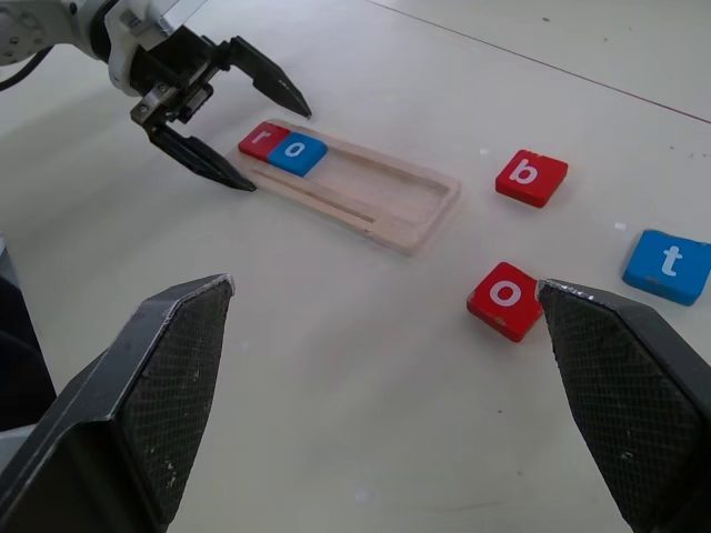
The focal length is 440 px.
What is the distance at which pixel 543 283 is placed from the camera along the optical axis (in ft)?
0.335

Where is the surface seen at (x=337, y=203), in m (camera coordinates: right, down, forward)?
(-0.008, -0.039, 0.276)

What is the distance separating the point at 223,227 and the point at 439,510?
8.28 inches

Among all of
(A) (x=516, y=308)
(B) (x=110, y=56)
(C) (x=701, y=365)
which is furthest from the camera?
(B) (x=110, y=56)

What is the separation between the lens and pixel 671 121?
25.2 centimetres

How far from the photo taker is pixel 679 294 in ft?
0.627

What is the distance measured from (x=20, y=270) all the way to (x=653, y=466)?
1.257 feet

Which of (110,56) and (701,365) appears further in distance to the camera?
(110,56)

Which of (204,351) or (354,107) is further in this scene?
(354,107)

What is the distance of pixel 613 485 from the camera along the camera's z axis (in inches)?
2.89

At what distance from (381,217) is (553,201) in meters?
0.097

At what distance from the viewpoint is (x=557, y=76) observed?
29.9cm

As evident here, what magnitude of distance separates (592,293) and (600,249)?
6.15 inches

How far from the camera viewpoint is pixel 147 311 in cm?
7.4

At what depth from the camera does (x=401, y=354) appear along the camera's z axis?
0.212 m

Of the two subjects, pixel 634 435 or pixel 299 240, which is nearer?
pixel 634 435

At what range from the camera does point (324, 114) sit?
1.090ft

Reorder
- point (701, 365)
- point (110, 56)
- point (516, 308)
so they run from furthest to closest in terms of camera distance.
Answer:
point (110, 56) > point (516, 308) > point (701, 365)

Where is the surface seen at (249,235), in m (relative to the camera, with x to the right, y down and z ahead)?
(-0.065, -0.020, 0.283)

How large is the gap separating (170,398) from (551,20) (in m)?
0.392

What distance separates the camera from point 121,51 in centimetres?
27.8

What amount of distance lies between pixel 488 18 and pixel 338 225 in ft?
0.787

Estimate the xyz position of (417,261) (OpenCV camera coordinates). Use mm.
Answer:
(37, -3, 241)
